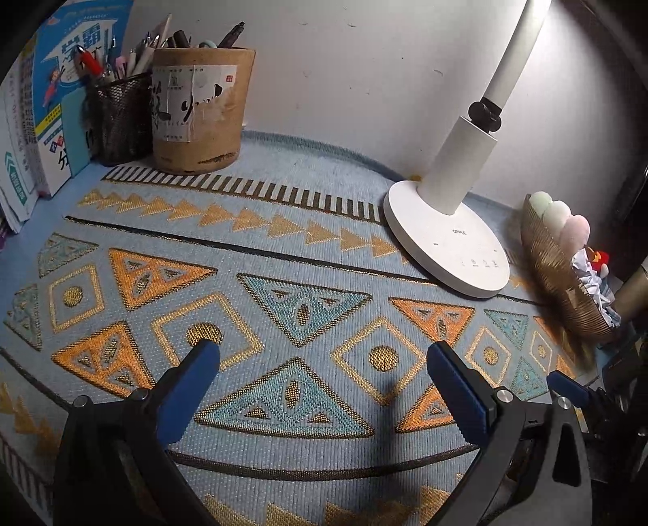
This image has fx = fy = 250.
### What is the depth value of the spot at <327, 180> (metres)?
0.245 metres

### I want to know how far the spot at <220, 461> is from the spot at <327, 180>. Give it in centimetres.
24.8 centimetres

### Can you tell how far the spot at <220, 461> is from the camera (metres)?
0.080 metres

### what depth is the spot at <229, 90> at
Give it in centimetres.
15.7 centimetres

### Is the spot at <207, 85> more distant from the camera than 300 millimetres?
No

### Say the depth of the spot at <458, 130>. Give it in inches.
7.2 inches

